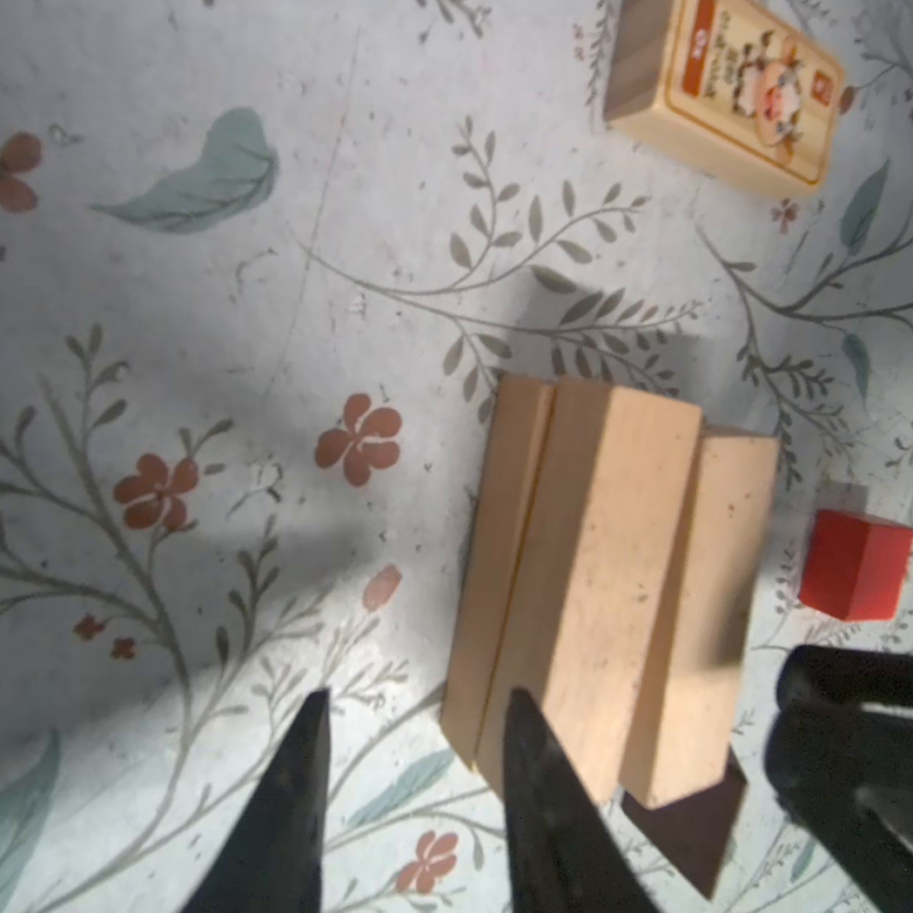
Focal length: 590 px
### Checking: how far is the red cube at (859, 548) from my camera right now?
0.178 meters

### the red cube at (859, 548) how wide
0.031 meters

